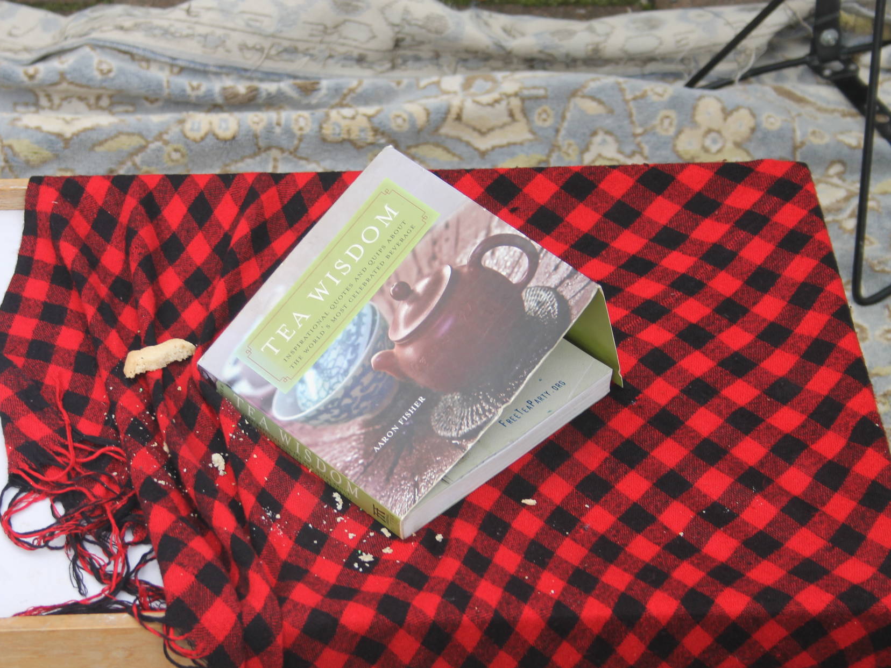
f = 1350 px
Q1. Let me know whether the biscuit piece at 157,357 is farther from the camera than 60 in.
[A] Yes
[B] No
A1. [B] No

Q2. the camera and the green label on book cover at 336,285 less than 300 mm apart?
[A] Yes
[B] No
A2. [B] No

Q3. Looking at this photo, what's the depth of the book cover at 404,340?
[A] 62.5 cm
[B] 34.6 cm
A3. [A] 62.5 cm

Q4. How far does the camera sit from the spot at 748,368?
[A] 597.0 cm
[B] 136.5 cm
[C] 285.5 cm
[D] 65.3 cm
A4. [D] 65.3 cm

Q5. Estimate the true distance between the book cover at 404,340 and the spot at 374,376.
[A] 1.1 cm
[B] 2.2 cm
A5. [B] 2.2 cm

